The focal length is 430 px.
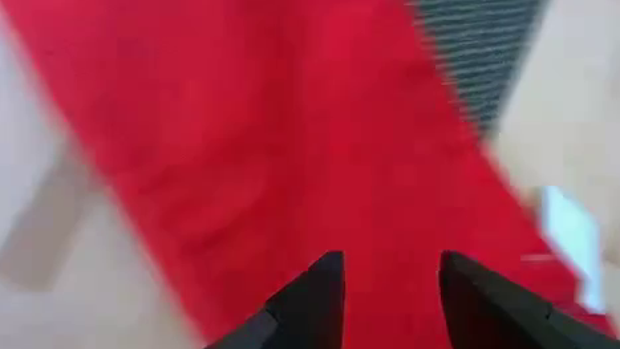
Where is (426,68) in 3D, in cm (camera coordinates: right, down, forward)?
(4.7, -4.2, 16.9)

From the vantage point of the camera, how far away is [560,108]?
7.16 inches

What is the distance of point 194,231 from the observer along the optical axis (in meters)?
0.146

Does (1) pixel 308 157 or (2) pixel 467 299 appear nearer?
(2) pixel 467 299

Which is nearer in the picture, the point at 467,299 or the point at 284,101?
the point at 467,299

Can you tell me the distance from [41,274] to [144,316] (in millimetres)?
32

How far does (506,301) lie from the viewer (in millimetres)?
72

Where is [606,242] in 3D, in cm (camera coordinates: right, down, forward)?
(13.4, 3.0, 18.0)

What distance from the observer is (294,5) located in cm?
16.0

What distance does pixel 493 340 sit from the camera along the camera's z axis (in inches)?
2.80

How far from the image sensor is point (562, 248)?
17.1 centimetres

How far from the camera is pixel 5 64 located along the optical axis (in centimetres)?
13.9

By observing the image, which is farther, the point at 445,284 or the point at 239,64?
the point at 239,64

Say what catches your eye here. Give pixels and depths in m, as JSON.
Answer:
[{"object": "napkin", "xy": [259, 126], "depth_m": 0.154}]

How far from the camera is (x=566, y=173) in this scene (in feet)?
0.587

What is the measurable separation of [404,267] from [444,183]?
0.037 metres

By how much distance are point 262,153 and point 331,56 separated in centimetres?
4.5

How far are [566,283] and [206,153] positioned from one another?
0.153m
